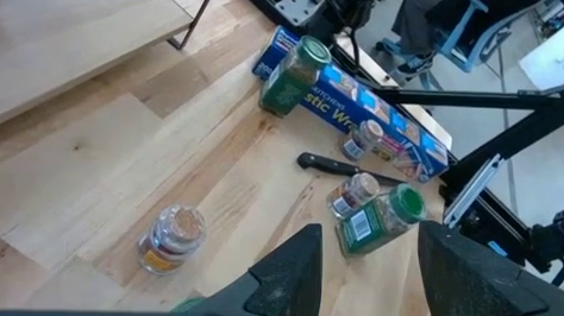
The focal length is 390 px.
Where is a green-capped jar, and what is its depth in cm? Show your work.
Position in the image: (295, 75)
Endpoints: (267, 110), (322, 42)
Apparent size = √((322 − 267)² + (110 − 42)²) = 87 px
Actual size ≈ 11.3 cm
Depth = focal length × actual size / apparent size = 390 × 11.3 / 87 = 50.7 cm
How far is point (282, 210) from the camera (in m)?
0.443
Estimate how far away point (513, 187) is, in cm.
313.1
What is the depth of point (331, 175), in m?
0.532
